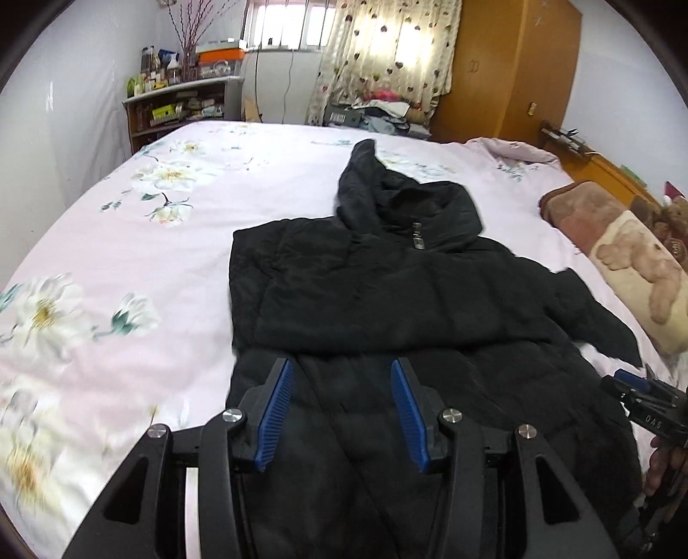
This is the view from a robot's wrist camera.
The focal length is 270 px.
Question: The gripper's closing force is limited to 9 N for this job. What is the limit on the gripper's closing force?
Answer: The closing force is limited to 9 N.

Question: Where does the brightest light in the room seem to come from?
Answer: The brightest light comes from the window at the back of the room.

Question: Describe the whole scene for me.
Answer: A dark padded garment lies on a bed with a pale floral sheet, with black and blue gripper jaws in front of it. Behind the bed are a cluttered shelf, a patterned curtain by a window and a wooden wardrobe. At the right edge, a hand holds part of another black and blue device.

Question: Which would the camera see as farther away: the black hooded puffer jacket near (387, 310) or point (446, 147)?
Answer: point (446, 147)

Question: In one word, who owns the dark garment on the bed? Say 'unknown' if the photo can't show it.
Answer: Unknown

